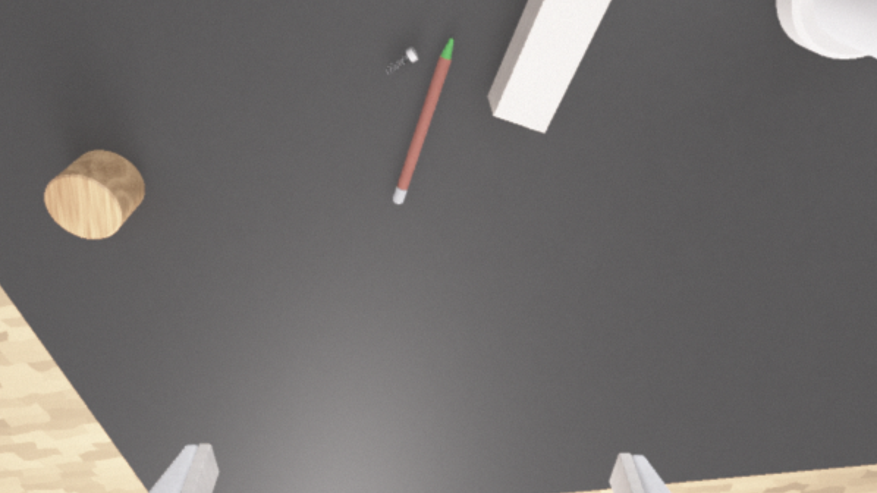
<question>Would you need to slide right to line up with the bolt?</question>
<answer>No.</answer>
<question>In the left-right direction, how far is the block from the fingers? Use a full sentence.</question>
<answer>The left/right gap between the gripper fingers and the block measures 74 millimetres to the right.</answer>
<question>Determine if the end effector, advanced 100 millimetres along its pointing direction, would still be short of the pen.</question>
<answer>Yes.</answer>
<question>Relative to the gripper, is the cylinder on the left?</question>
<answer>Yes.</answer>
